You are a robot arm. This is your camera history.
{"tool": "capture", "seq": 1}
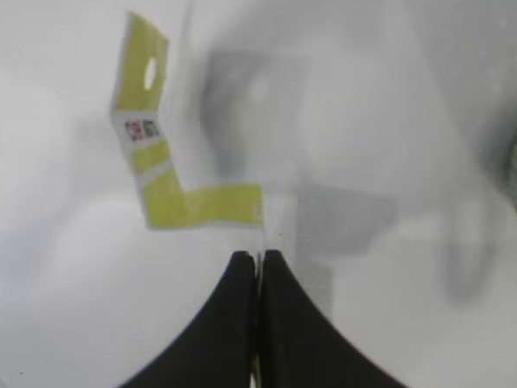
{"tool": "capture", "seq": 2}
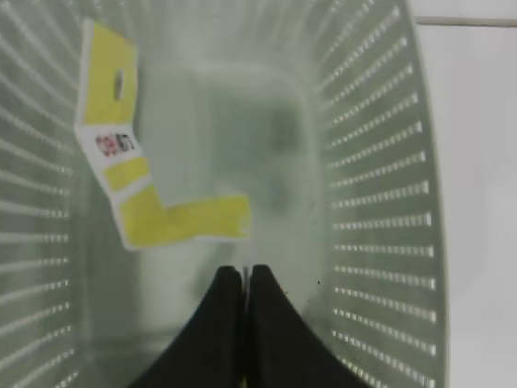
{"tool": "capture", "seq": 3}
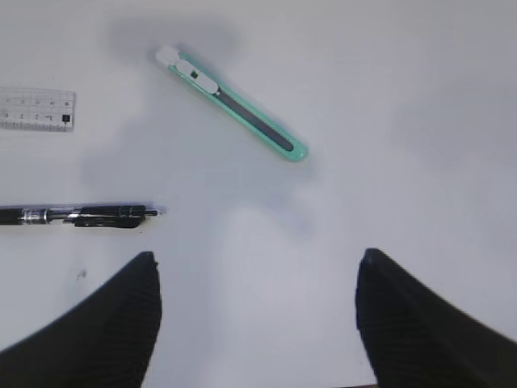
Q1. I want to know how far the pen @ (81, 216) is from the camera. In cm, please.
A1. 27.7 cm.

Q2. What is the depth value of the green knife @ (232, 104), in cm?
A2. 28.4 cm.

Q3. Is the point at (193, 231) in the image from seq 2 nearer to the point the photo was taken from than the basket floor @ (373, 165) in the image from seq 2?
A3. No.

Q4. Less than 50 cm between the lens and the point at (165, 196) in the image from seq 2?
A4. Yes.

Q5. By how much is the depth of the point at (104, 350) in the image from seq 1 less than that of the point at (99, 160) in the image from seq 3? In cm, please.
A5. 13.7 cm.

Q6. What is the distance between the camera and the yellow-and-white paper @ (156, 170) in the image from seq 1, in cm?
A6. 13.9 cm.

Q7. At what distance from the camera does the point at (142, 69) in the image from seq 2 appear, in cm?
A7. 23.6 cm.

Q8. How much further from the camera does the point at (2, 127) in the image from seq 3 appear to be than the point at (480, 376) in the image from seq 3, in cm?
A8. 22.8 cm.

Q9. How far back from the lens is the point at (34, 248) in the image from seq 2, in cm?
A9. 18.7 cm.

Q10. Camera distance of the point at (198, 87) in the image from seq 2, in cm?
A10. 24.1 cm.

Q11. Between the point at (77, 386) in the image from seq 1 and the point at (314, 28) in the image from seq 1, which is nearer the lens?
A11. The point at (314, 28) in the image from seq 1.

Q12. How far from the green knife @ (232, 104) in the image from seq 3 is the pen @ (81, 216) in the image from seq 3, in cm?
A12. 13.1 cm.

